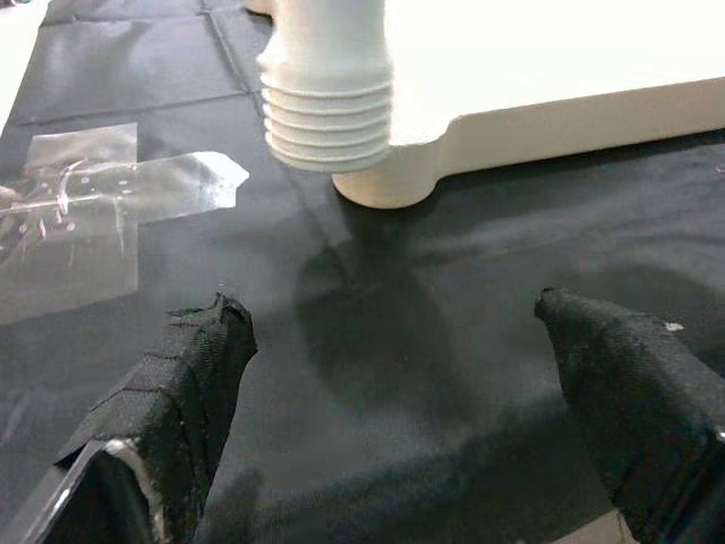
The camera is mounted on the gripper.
<question>Give me the direct distance from point <206, 78> to the corner socket near <395, 181>. Reply in plain English.</question>
<answer>Somewhere around 19 cm.</answer>
<question>Depth-wise, which is further back, the corner socket near <395, 181> or point <460, 455>? Reply in plain English.</question>
<answer>It would be the corner socket near <395, 181>.</answer>
<question>Depth to point <60, 227>, please. Reply in plain English.</question>
<answer>Depth: 20 cm.</answer>
<question>Depth to point <435, 475>, please. Reply in plain English.</question>
<answer>About 13 cm.</answer>
